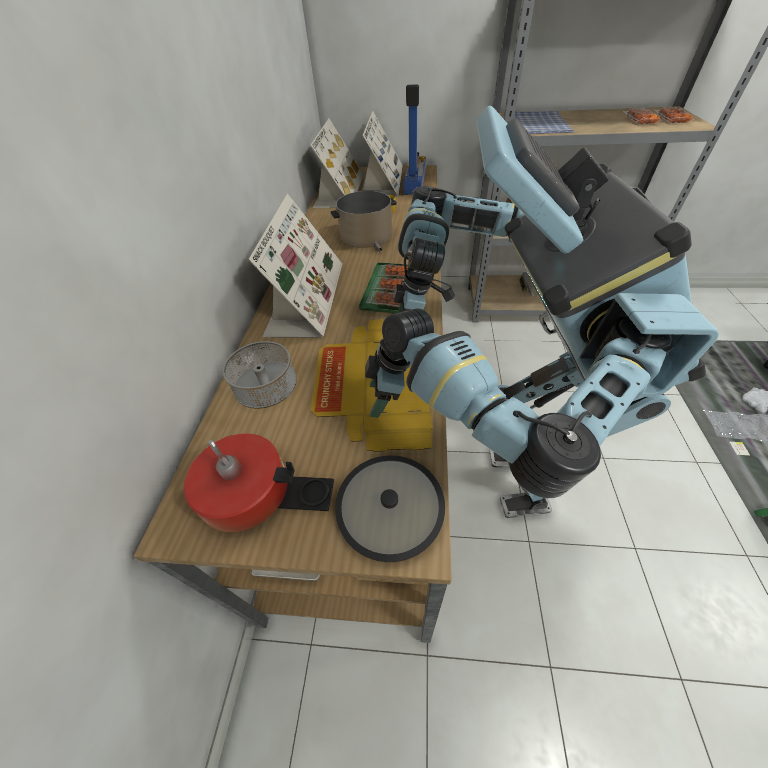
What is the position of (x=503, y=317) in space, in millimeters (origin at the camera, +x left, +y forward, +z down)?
(-777, 2413, -432)

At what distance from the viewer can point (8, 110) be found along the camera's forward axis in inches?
19.84

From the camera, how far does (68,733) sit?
2.032 ft

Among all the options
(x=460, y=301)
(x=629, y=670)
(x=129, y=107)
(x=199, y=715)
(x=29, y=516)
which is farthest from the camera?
(x=460, y=301)

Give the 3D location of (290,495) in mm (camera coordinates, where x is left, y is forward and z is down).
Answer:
(199, 790, 237)

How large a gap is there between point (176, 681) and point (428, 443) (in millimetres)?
844

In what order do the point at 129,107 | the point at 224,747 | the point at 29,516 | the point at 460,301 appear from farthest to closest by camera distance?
1. the point at 460,301
2. the point at 224,747
3. the point at 129,107
4. the point at 29,516

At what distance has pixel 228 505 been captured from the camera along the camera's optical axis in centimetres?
70.0

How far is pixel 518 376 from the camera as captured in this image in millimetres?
2065

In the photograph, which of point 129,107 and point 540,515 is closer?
point 129,107

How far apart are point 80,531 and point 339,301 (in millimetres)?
902

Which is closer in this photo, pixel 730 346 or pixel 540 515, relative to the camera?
pixel 540 515

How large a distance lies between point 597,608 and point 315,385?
1268mm

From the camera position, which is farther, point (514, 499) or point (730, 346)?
point (730, 346)

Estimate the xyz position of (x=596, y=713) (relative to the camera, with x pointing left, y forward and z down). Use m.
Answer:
(-0.648, 1.133, 1.005)

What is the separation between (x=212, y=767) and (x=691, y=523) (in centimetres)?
186.0

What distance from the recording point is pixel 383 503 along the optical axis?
2.415 feet

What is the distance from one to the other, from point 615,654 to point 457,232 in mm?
2213

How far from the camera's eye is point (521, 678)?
1197mm

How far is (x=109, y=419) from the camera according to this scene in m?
0.684

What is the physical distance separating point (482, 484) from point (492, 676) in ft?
2.218

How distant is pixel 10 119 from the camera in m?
0.507

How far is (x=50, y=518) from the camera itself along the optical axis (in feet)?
1.897
